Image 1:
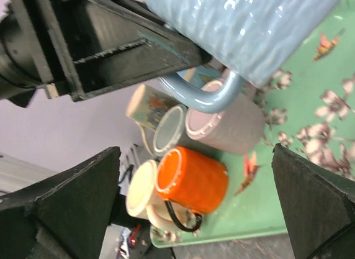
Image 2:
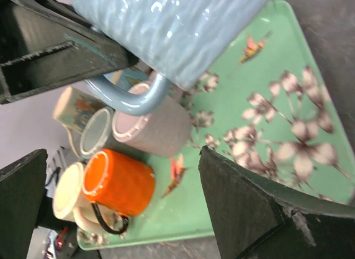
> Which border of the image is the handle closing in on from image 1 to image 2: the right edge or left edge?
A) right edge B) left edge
B
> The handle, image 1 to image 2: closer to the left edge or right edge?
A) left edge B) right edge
A
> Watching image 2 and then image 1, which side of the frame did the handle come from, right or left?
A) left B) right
A
